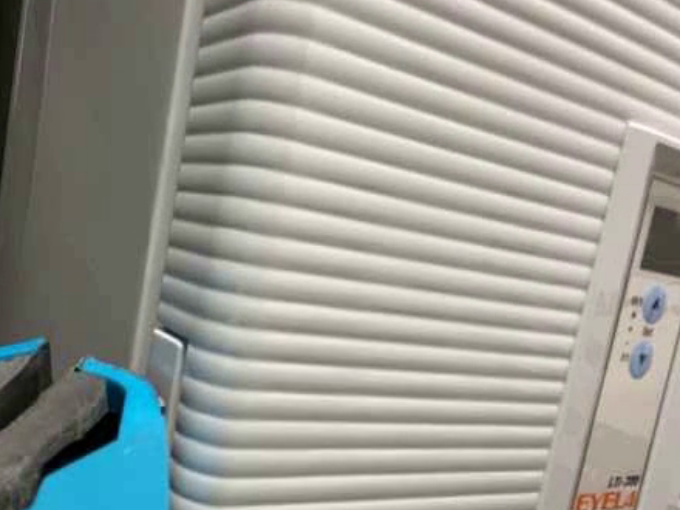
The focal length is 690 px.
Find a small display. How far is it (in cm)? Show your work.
Pixel: (669, 241)
Endpoints: (662, 272), (677, 212)
Size in the image = √((677 − 662)² + (272 − 212)²) = 62 px
Actual size ≈ 2.0 cm
Depth = focal length × actual size ÷ size in the image = 690 × 2.0 ÷ 62 = 22.3 cm
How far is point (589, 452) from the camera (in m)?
0.227
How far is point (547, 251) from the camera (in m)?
0.197
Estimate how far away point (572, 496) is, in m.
0.228
